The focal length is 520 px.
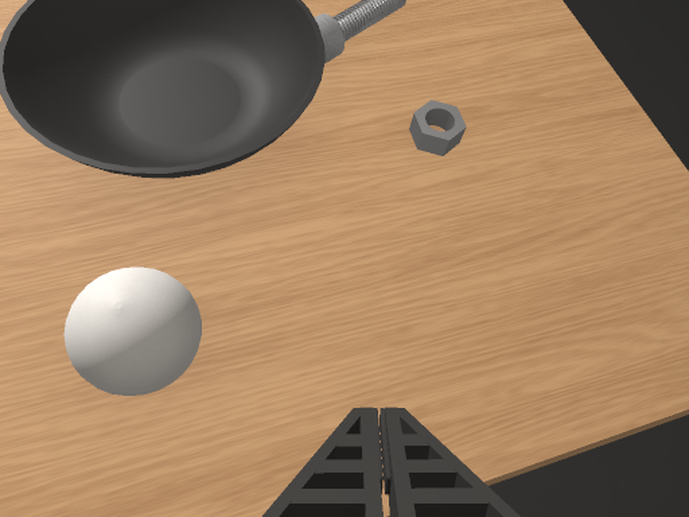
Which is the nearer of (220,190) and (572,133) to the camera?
(220,190)

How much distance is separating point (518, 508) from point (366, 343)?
1.00 meters

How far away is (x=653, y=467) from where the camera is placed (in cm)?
111.4

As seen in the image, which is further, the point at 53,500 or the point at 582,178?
the point at 582,178

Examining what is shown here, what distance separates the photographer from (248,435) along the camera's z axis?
0.21 m

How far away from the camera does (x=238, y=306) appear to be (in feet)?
0.78

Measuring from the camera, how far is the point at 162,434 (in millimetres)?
210

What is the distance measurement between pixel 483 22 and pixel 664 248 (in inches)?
7.27

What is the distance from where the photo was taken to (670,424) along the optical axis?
1.16 m

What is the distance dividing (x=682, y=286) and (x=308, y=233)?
0.19m

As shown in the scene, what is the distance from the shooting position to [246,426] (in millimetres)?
214

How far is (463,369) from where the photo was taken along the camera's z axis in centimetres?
23.4

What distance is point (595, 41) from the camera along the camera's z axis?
1761 millimetres

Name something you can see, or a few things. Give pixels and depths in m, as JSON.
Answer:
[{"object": "nut", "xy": [440, 120], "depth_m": 0.297}, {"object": "bolt", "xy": [353, 23], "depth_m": 0.311}, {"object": "ball", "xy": [133, 331], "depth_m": 0.181}, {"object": "bowl", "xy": [160, 80], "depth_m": 0.293}]

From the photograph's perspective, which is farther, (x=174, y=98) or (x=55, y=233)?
(x=174, y=98)

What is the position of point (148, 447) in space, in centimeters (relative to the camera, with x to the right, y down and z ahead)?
(-7.7, 7.5, 20.7)

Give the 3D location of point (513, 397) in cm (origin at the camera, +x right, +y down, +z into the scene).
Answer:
(7.4, 6.1, 23.0)

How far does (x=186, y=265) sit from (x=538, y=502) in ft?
3.47
